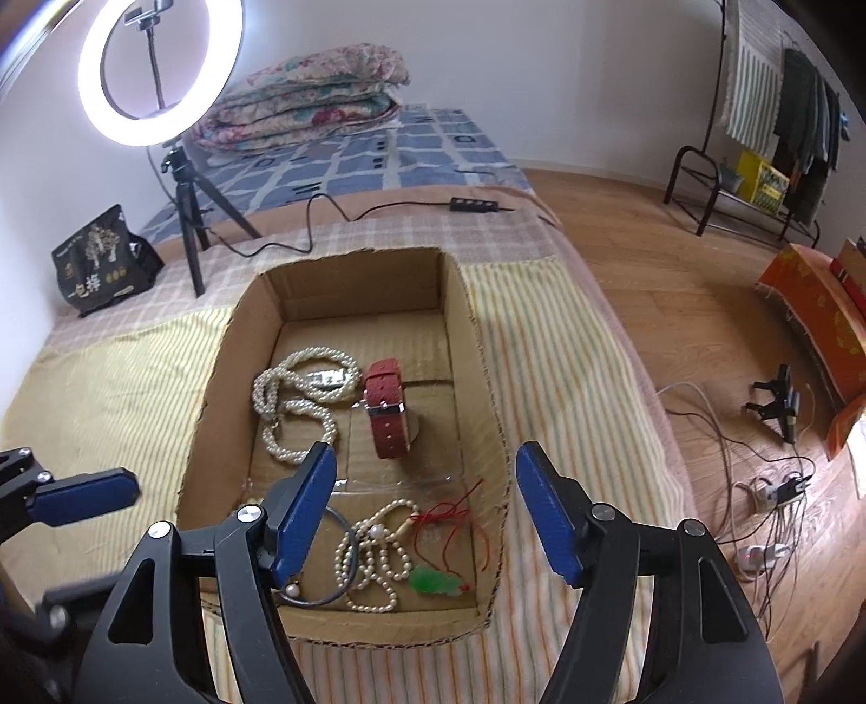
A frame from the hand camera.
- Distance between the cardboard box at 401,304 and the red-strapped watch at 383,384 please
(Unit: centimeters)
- 12.5 centimeters
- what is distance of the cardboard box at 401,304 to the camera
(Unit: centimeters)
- 29.3 centimeters
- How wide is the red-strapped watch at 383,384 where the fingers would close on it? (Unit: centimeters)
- 2.1 centimeters
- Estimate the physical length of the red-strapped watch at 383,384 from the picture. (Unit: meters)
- 0.059 meters
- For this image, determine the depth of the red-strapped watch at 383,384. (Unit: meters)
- 0.185 meters
